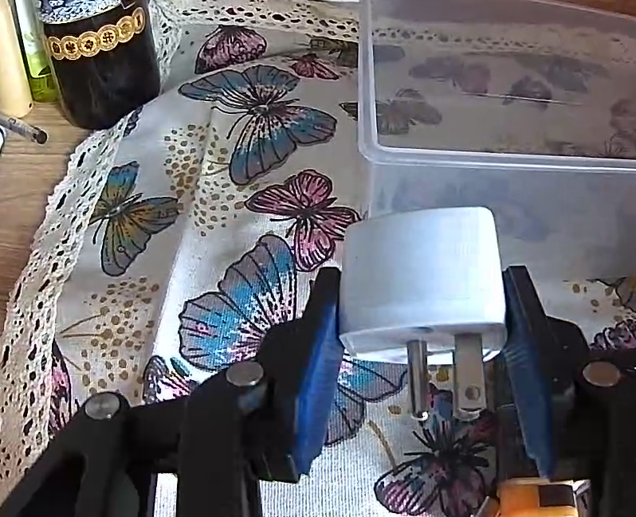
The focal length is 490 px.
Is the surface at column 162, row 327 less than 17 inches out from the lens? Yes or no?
Yes
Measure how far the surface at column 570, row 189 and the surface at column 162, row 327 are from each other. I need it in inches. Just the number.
6.1
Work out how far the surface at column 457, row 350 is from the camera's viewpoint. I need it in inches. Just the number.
3.8
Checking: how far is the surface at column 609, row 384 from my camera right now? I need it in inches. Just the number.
2.8
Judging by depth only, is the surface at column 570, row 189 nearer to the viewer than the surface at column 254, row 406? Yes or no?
No
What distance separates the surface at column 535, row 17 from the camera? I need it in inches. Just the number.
9.5
